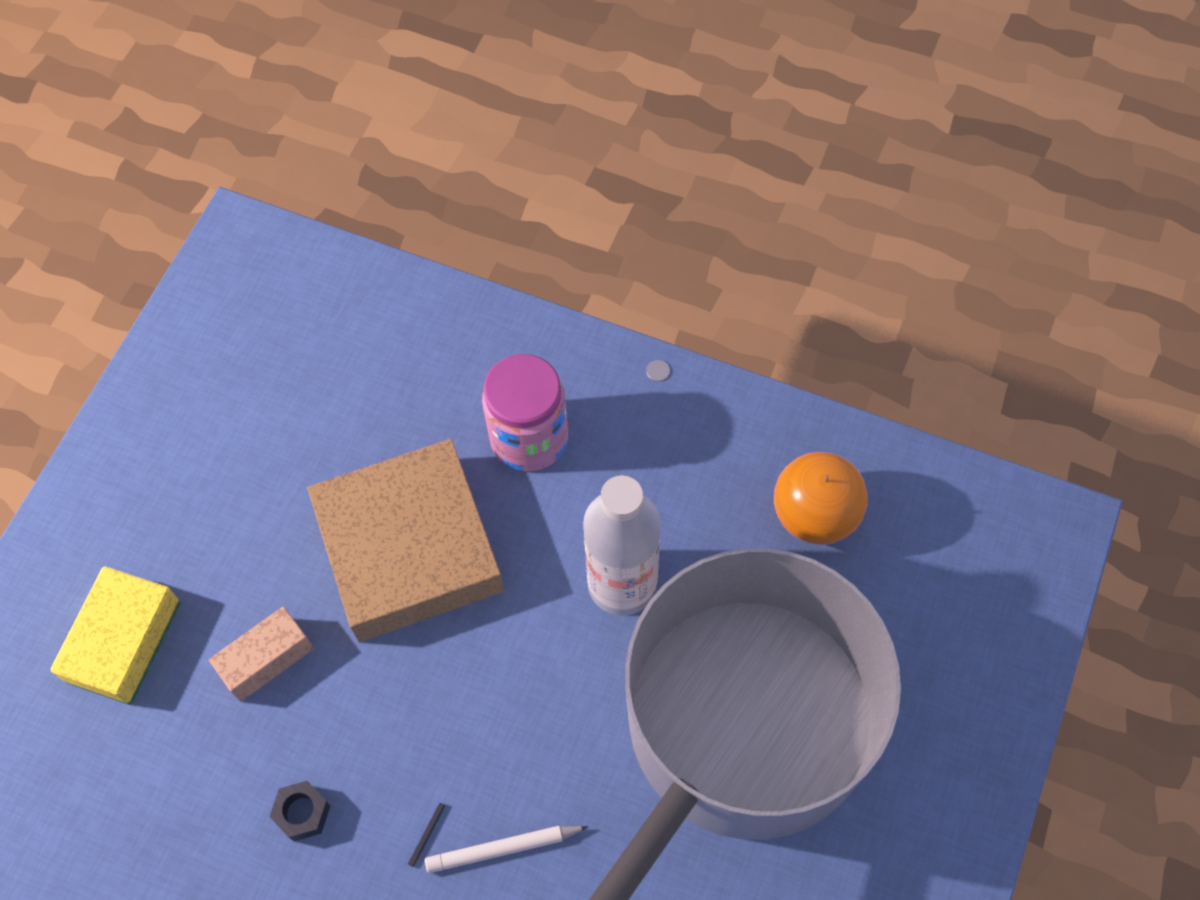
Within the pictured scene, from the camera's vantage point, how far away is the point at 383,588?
115.5cm

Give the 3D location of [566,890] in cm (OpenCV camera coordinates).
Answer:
(-2.6, 33.6, 109.5)

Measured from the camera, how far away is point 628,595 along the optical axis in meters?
1.142

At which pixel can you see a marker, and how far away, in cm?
(500, 847), 109.8 cm

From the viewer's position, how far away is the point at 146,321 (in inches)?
51.65

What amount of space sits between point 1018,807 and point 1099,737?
766mm

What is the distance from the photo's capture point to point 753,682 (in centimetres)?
115.7

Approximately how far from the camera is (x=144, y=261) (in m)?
2.134

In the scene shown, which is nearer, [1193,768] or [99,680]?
[99,680]

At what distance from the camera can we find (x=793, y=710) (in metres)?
1.146

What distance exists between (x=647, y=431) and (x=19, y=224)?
4.368 ft

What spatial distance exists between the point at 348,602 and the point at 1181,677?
1.186 m

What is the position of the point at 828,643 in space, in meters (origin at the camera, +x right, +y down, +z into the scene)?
(0.186, 0.158, 1.169)

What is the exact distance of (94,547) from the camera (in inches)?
48.02

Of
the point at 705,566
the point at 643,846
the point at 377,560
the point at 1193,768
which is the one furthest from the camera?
the point at 1193,768

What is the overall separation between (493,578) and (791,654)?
0.249m

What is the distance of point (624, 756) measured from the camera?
1137 mm

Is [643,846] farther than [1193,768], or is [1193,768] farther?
[1193,768]

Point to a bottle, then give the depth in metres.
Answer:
(622, 547), 1.059 metres
